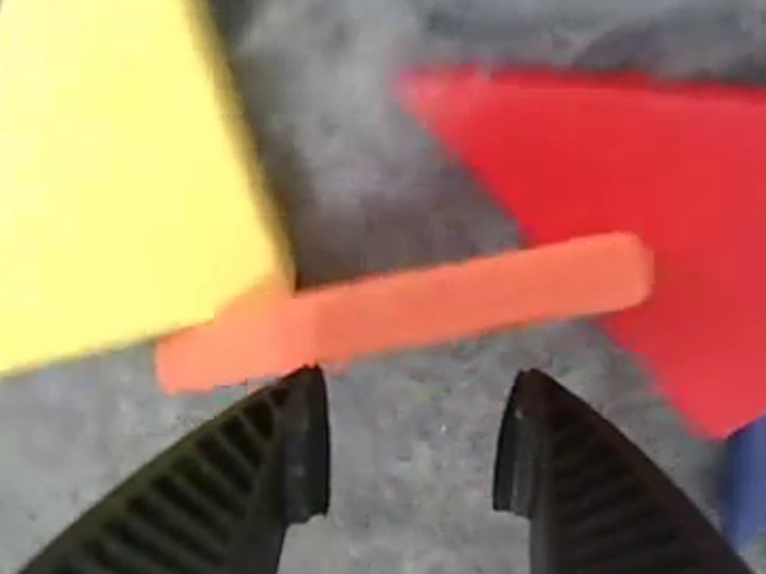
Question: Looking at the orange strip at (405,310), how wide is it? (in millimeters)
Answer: 11 mm.

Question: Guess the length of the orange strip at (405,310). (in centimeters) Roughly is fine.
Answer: 7 cm.

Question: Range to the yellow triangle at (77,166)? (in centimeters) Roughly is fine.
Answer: 13 cm.

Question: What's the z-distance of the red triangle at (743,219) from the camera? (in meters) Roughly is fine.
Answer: 0.13 m.

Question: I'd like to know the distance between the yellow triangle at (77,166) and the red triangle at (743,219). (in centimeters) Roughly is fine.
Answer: 9 cm.

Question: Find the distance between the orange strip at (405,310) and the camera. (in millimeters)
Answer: 134 mm.

